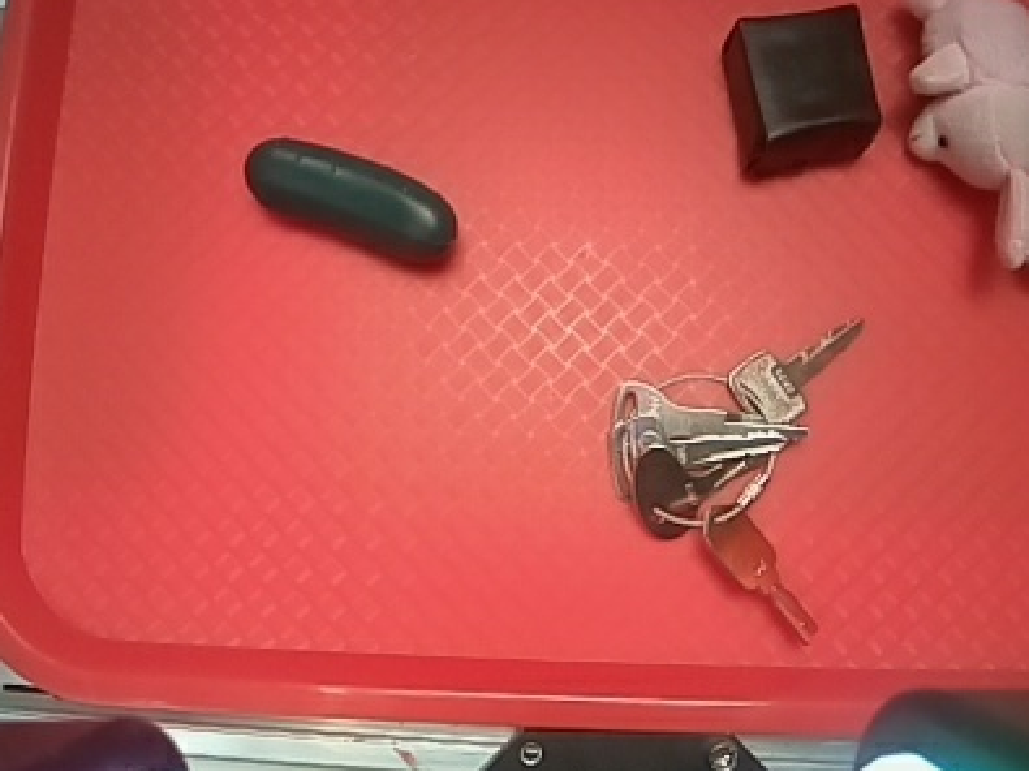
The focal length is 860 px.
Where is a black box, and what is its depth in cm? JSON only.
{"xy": [803, 84], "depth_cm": 27.4}
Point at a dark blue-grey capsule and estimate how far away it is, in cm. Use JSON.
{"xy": [352, 201], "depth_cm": 28.3}
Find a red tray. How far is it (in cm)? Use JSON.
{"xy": [233, 579], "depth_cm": 28.7}
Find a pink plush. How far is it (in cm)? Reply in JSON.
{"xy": [978, 74], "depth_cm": 26.6}
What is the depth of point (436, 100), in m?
0.301
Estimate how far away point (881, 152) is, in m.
0.294
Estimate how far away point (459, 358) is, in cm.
29.2
